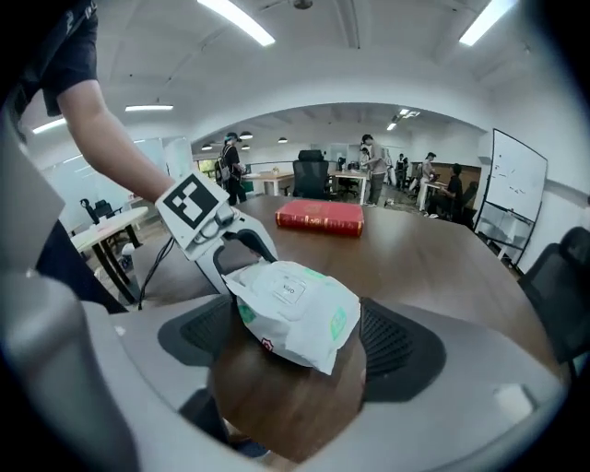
From the lens, the spot at (268, 358) is about 0.14 m away.
The depth at the spot at (418, 179) is 3.25 m.
Going straight from the spot at (418, 179) to the spot at (268, 358) covers 5.20 m.
The distance from the camera to the spot at (182, 171) is 4.33 m.
The spot at (259, 192) has a depth from the camera of 3.72 m.
The spot at (335, 351) is at a depth of 0.12 m.
As the crow flies, the spot at (259, 192) to the spot at (237, 123) is 2.08 m.
